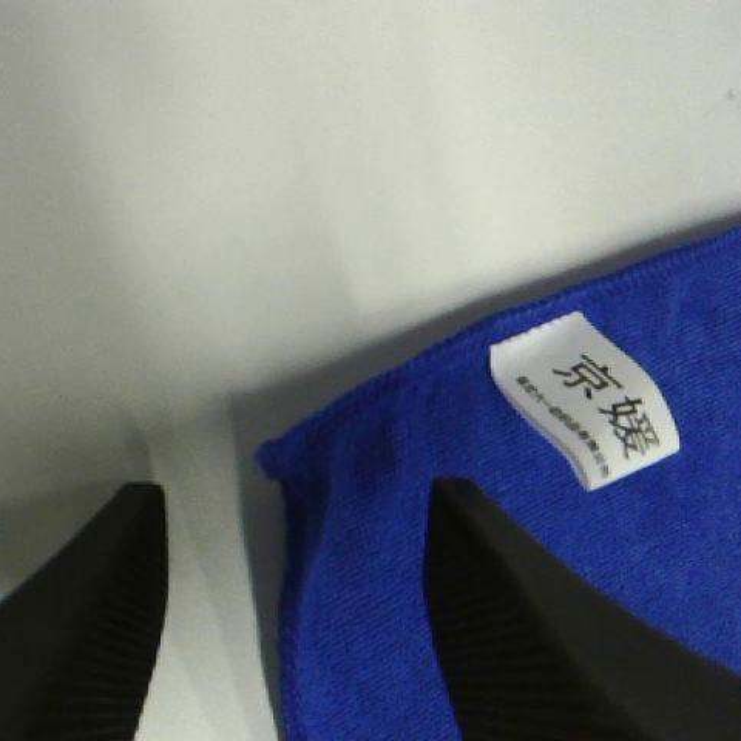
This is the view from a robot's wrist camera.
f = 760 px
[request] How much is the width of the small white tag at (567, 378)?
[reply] 0.033 m
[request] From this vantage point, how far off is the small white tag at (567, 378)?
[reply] 0.151 m
